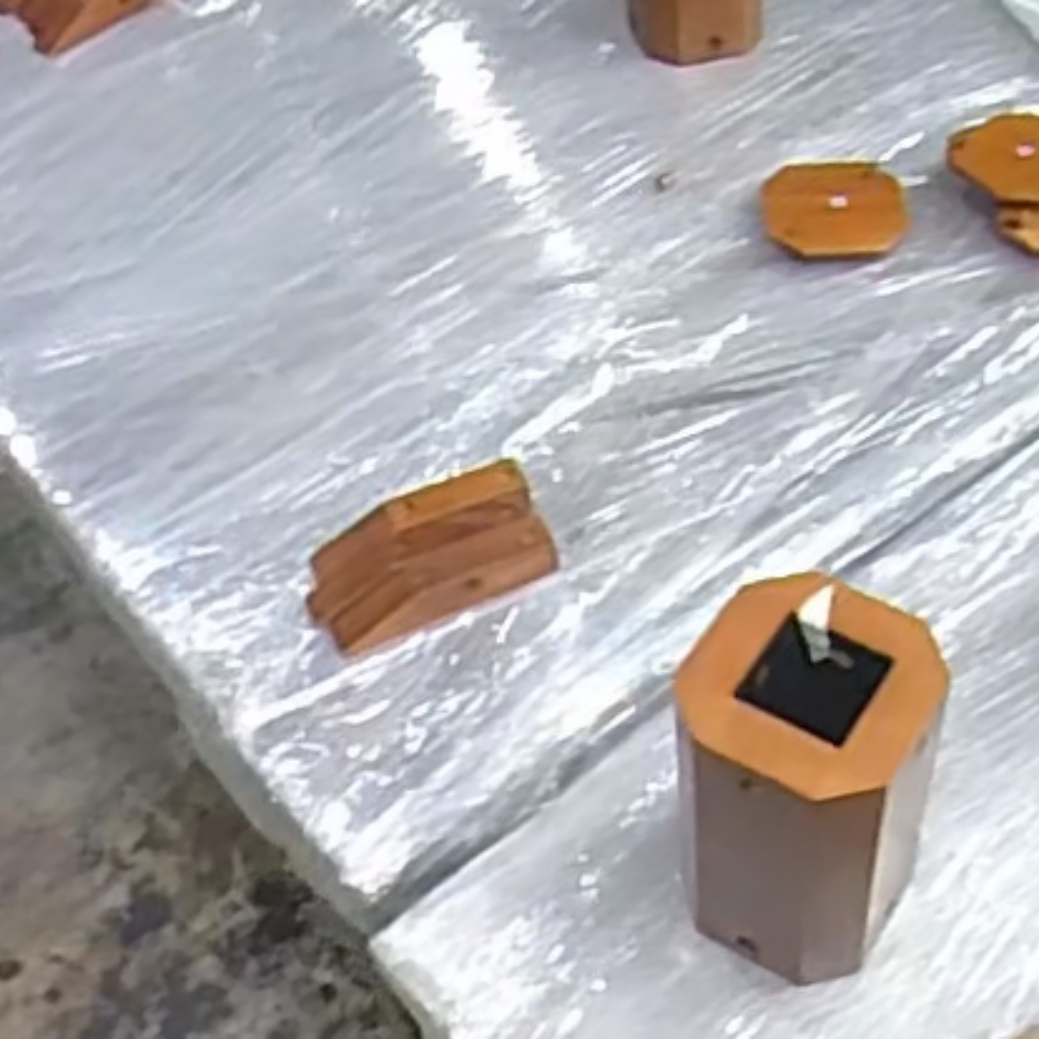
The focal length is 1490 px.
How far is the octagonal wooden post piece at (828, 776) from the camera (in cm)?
65.3
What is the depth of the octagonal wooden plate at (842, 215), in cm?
104.1
